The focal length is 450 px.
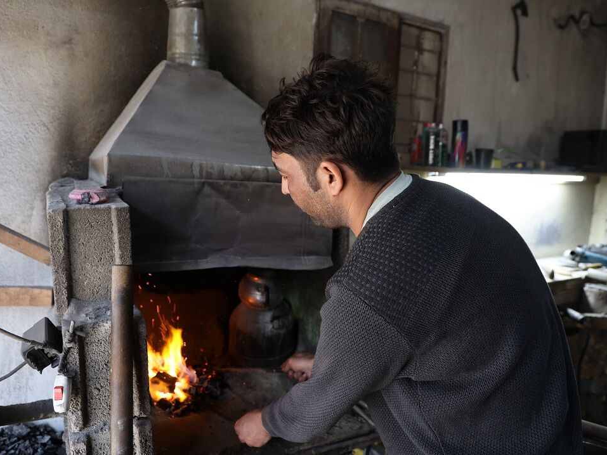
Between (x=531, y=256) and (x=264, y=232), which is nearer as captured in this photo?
(x=531, y=256)

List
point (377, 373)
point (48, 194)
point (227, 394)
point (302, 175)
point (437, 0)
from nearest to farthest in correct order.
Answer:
point (377, 373), point (302, 175), point (48, 194), point (227, 394), point (437, 0)

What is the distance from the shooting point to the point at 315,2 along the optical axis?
3075mm

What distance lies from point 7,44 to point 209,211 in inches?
55.6

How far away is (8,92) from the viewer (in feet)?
7.52

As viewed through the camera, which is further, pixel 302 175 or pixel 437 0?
pixel 437 0

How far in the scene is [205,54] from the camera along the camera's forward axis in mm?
2467

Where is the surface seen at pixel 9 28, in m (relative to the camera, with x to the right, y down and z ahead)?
(-1.47, -1.00, 2.25)

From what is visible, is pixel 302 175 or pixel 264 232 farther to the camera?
pixel 264 232

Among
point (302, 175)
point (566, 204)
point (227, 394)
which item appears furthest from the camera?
point (566, 204)

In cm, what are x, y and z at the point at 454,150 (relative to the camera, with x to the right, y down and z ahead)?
(125, -64, 377)

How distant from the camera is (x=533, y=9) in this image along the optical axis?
170 inches

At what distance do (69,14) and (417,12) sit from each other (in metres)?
2.50

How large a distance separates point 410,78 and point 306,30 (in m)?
1.02

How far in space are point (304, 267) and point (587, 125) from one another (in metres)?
4.40

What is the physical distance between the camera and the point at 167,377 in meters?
2.52

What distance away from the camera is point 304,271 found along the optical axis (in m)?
2.75

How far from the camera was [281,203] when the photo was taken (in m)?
2.11

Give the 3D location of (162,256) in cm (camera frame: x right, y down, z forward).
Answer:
(-59, 12, 188)

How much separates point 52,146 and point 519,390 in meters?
2.44

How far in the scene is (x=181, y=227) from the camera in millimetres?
1901

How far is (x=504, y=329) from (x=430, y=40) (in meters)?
3.20

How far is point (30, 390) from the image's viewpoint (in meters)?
2.59
